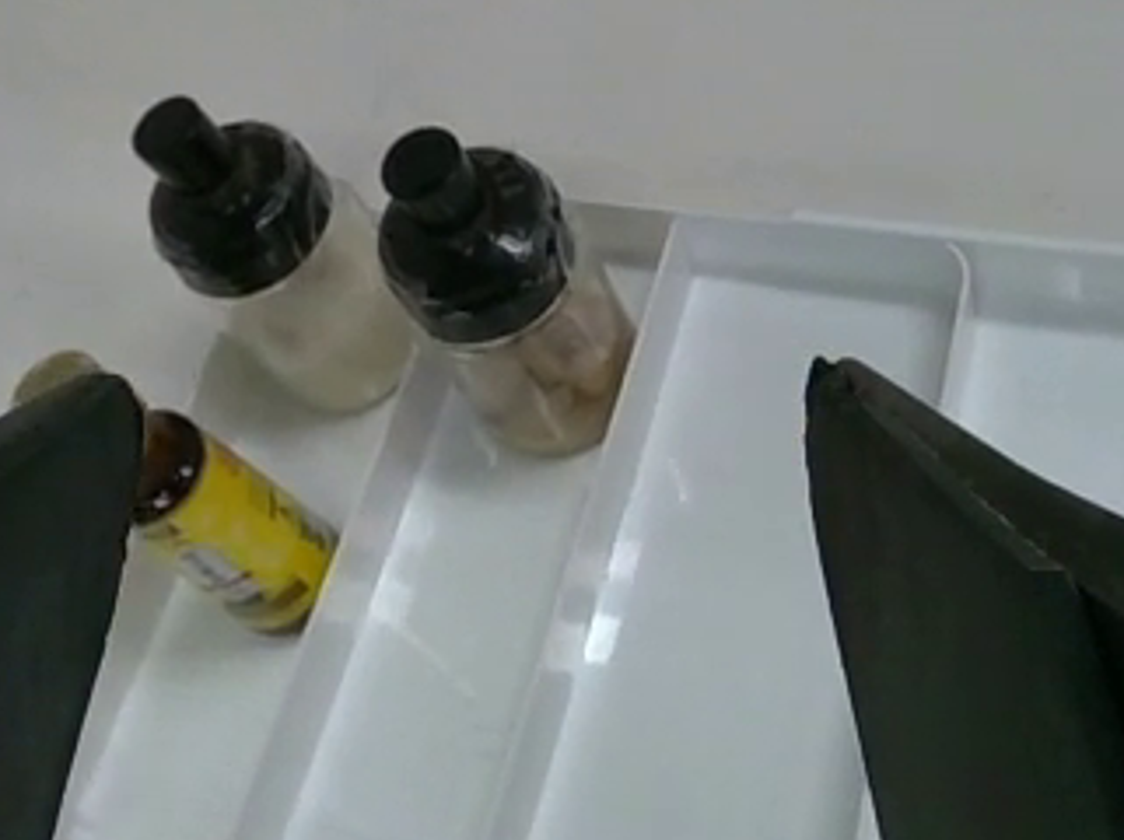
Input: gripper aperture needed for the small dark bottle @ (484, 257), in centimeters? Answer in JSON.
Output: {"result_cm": 5.2}
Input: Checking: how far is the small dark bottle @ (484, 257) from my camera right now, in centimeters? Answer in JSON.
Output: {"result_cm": 40.1}
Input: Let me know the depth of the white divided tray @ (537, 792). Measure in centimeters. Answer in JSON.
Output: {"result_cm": 42.2}
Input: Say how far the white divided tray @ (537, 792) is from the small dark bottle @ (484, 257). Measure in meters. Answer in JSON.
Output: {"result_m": 0.167}
